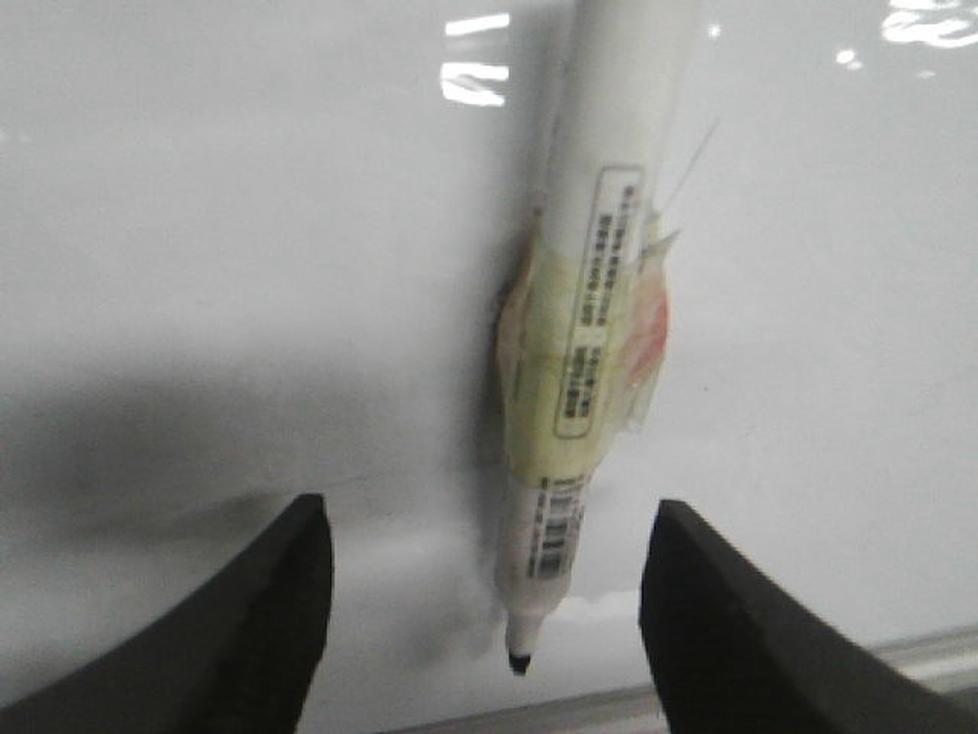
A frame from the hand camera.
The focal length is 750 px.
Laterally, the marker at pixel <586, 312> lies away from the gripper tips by 0.014 m to the right.
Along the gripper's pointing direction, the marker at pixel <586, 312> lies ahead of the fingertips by 0.006 m.
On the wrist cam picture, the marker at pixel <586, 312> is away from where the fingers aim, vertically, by 0.036 m up.
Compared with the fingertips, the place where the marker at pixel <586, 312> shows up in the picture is higher.
